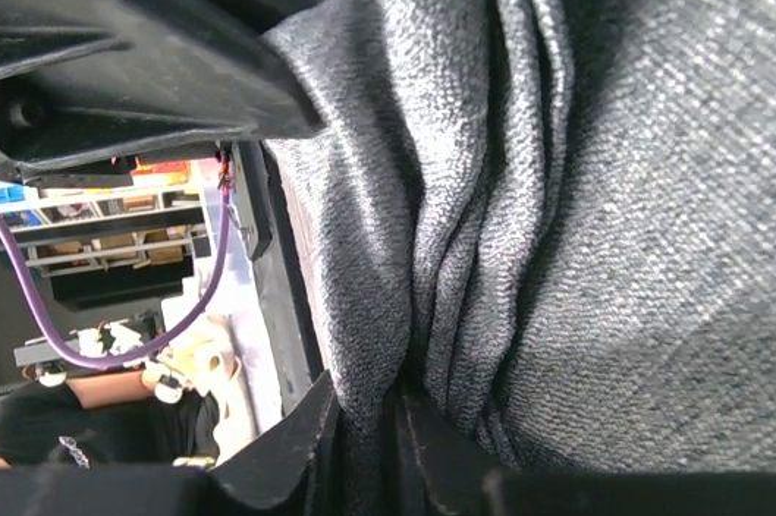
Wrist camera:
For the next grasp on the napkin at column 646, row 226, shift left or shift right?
Right.
